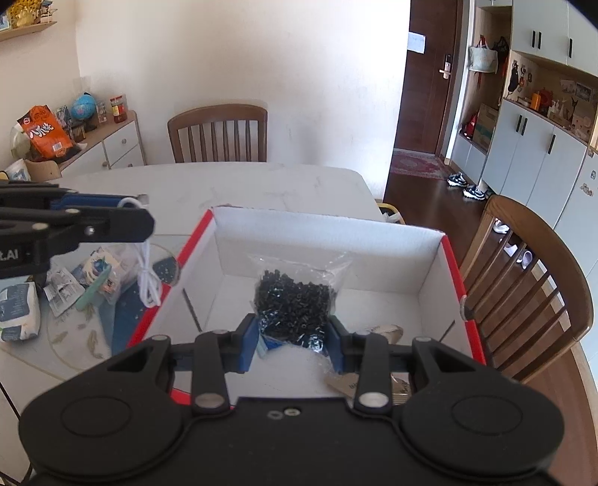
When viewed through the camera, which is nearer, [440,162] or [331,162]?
[331,162]

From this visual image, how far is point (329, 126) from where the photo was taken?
118.6 cm

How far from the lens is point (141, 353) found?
0.078m

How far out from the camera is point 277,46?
0.938 meters

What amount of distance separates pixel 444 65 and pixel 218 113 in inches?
99.80

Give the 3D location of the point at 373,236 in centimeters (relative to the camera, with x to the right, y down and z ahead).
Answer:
(9.0, -2.1, 30.4)

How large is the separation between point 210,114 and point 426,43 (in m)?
2.435

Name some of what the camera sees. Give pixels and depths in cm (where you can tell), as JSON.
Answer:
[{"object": "red-and-white cardboard box", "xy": [329, 234], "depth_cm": 31.3}, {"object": "wooden chair", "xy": [531, 277]}, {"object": "mint-green toy", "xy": [93, 292], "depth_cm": 31.5}, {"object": "silvery pouch", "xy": [385, 331]}, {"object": "white pack", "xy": [17, 314]}]

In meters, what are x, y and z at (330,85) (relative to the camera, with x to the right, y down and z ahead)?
(0.166, -0.748, 1.053)

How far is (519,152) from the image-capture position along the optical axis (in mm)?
1461

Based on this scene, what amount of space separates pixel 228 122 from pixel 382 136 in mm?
726

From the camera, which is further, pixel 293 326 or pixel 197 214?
pixel 197 214

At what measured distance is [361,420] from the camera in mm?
49

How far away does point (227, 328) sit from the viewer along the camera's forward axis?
313mm

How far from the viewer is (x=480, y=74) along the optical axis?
1858 mm

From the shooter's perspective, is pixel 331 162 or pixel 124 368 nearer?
pixel 124 368

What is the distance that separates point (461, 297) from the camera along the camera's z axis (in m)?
0.219

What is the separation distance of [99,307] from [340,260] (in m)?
0.345
